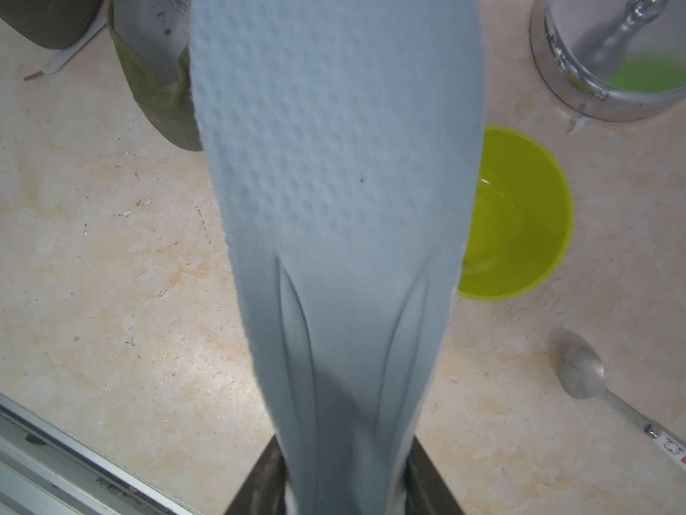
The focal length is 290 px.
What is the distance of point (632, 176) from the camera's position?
243 millimetres

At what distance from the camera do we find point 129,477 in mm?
249

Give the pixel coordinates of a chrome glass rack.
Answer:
(624, 62)

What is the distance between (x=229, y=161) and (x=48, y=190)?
13.28 inches

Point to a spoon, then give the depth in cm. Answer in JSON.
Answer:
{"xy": [579, 370], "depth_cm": 21.8}

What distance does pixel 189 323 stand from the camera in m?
0.257

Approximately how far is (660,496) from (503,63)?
1.173ft

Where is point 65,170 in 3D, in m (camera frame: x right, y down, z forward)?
(-0.260, -0.075, 0.277)

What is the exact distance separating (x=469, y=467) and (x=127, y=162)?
0.394 m

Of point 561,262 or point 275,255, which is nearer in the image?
point 275,255

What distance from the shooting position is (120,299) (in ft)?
0.862

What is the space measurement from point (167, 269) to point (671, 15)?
45.1 cm

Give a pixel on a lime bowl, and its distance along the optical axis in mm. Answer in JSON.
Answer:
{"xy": [517, 213], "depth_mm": 231}

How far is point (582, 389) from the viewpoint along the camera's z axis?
0.728 feet

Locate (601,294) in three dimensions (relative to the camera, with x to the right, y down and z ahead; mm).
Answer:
(216, 29, 236)

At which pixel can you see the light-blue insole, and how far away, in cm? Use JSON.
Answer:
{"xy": [339, 178], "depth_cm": 5.7}

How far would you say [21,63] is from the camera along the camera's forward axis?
289mm

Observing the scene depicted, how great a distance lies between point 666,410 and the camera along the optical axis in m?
0.226

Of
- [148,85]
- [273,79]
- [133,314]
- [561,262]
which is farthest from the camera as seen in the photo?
[133,314]

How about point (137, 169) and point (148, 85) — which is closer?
point (148, 85)

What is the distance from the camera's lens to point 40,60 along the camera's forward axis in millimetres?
288
